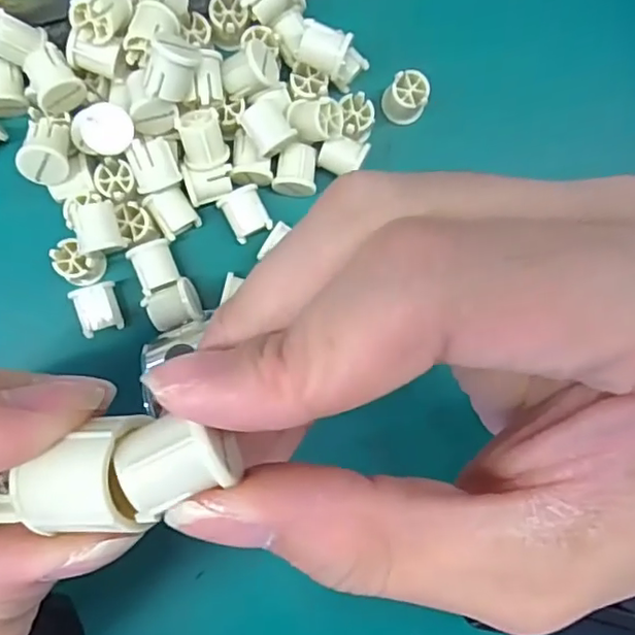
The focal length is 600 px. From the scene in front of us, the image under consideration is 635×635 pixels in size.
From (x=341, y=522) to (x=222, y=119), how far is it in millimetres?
167

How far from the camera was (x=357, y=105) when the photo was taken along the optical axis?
222mm

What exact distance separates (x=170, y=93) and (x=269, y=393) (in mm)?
142

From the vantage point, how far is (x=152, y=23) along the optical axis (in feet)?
0.65

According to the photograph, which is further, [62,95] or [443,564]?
[62,95]

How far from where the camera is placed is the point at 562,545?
0.323 feet

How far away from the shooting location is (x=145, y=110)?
20.0cm

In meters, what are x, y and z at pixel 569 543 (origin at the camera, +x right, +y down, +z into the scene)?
(0.041, 0.037, 0.098)

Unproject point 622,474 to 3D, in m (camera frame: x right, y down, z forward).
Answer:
(0.048, 0.025, 0.095)

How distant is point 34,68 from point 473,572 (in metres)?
0.20

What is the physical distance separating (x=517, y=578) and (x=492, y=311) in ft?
0.16

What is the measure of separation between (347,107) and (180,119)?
0.199 feet

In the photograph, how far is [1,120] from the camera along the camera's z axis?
0.23m

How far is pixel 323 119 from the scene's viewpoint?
0.695 ft

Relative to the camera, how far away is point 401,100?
224mm

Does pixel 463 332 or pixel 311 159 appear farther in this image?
pixel 311 159

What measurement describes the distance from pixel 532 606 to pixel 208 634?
6.41 inches

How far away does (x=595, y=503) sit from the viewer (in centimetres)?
9.8

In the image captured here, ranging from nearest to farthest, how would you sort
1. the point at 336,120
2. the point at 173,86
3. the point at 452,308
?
the point at 452,308, the point at 173,86, the point at 336,120

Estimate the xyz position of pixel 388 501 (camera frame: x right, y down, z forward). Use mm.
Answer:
(11, 29, 96)

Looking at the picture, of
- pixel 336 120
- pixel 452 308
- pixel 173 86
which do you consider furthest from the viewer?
pixel 336 120

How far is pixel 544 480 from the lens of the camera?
0.328 feet
